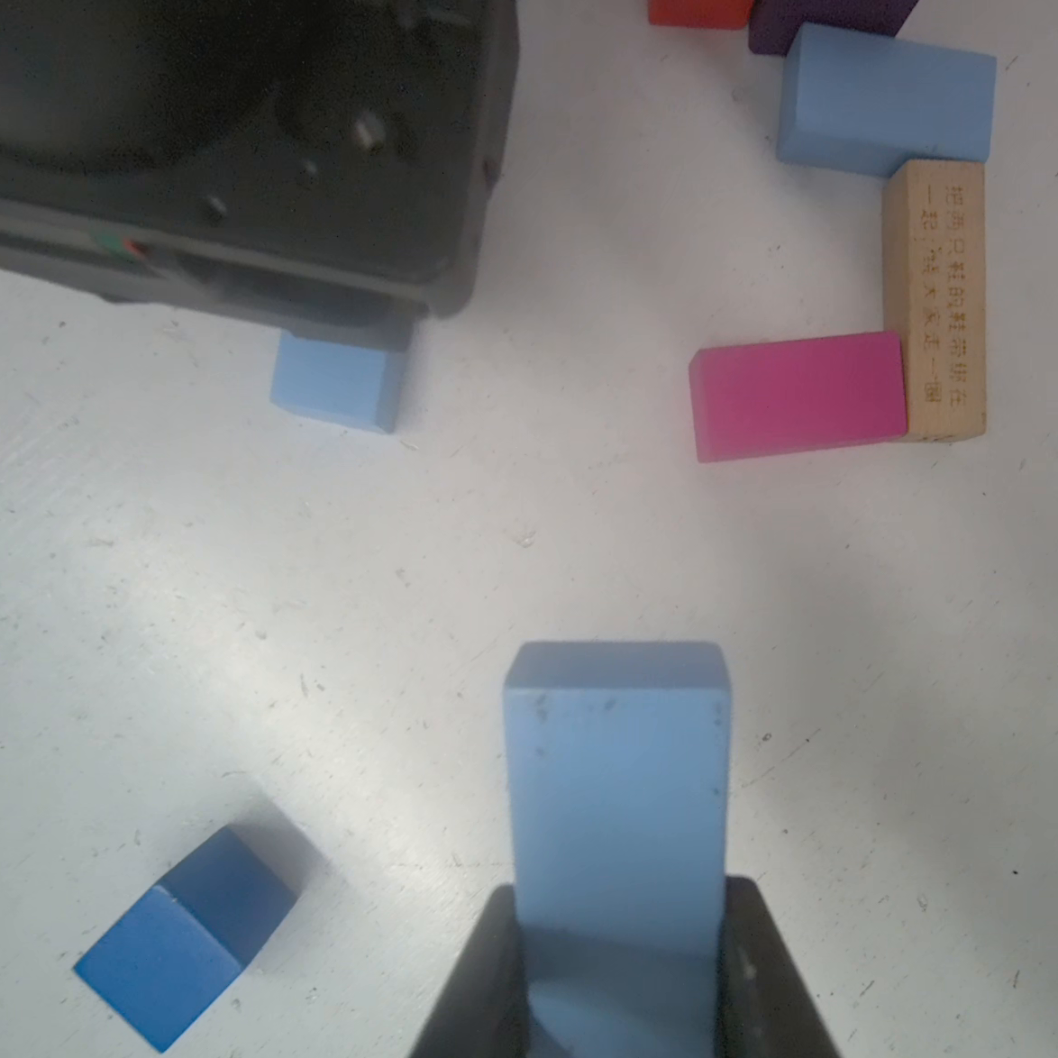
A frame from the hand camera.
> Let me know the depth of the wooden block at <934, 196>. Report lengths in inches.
6.7 in
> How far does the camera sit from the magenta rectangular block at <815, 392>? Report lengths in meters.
0.166 m
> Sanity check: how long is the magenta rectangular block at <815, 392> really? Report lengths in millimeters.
59 mm
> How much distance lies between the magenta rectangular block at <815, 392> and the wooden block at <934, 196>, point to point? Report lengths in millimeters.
64 mm
